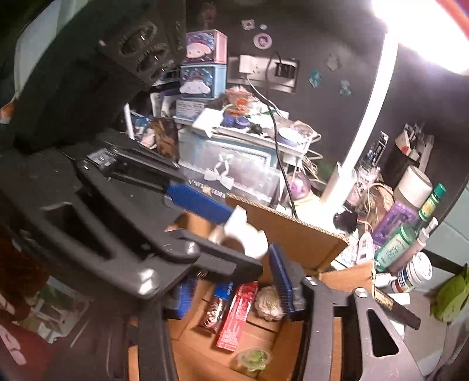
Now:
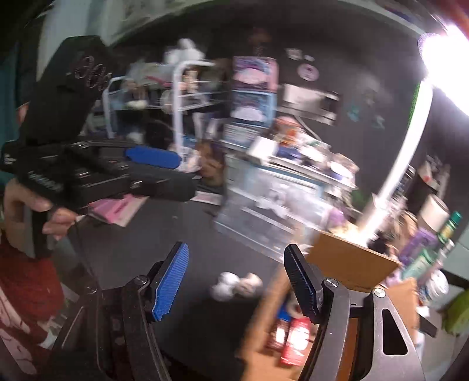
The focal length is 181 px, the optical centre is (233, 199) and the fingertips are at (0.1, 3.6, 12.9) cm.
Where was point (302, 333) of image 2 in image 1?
[241, 315]
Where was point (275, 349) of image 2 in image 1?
[210, 329]
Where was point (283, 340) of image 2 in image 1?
[217, 321]
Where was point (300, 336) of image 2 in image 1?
[239, 318]
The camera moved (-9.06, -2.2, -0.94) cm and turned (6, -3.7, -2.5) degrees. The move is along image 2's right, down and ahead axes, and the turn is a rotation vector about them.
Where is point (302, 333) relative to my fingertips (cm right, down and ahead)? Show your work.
Match in image 1: (241, 315)
Lens distortion: too large to triangulate
Depth by eye ~ 21.2 cm
Right of the camera ~ 10.8 cm
Down from the camera ~ 21.2 cm
From the fingertips = (right, down, depth) - fingertips = (10.8, 21.2, 21.2) - (0.1, 3.6, 12.9) = (10.7, 17.6, 8.3) cm
Is that point where the fingertips would close? no
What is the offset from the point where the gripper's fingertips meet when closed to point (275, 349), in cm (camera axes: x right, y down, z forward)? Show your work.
Match in image 1: (210, 329)
Lens distortion: too large to triangulate
Depth by eye ~ 19.6 cm
Right of the camera ~ 6.2 cm
Down from the camera ~ 22.5 cm
From the fingertips = (right, down, depth) - fingertips = (6.2, 22.5, 19.6) - (0.1, 3.6, 12.9) = (6.1, 18.9, 6.7) cm
Is that point where the fingertips would close? no
